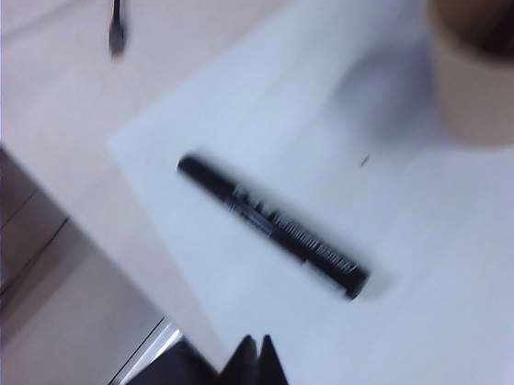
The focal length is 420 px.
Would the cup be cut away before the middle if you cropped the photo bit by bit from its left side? no
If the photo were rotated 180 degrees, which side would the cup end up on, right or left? left
